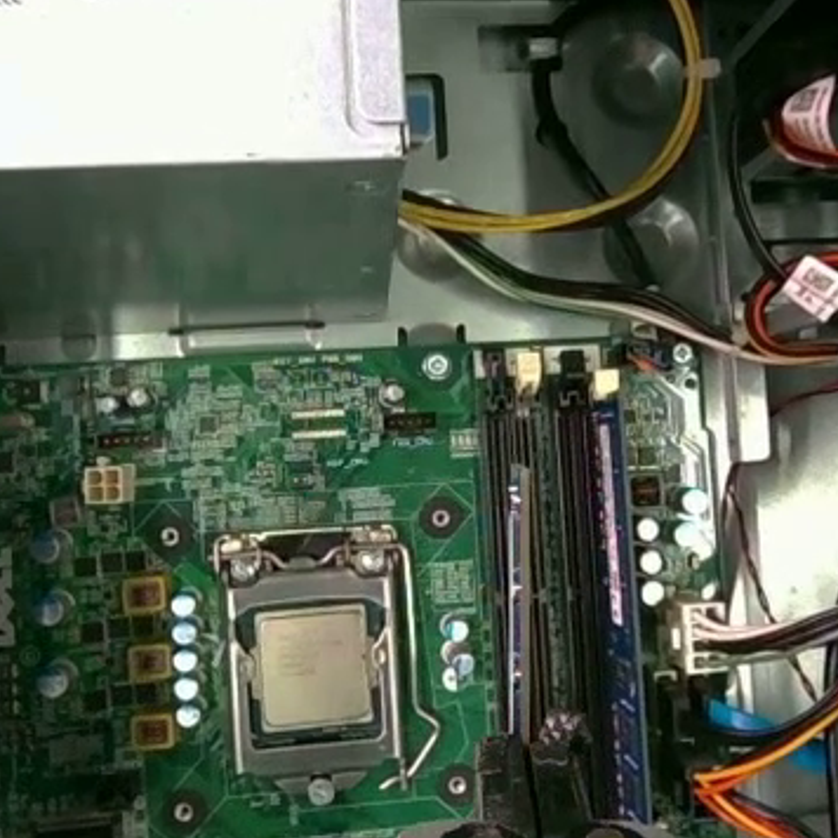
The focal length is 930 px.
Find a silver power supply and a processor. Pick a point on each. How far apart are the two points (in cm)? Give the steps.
Silver power supply: pixel (50, 45), depth ≈ 12.2 cm
Processor: pixel (309, 679), depth ≈ 25.3 cm
Offset in the image plane ≈ 12.2 cm
Depth offset = 25.3 - 12.2 = 13.1 cm
Straight-line distance = √(offset in the image plane² + depth offset²) = √(12.2² + 13.1²) = 17.9 cm
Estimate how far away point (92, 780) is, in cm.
25.0
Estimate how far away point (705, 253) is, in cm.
28.6
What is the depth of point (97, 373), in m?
0.259
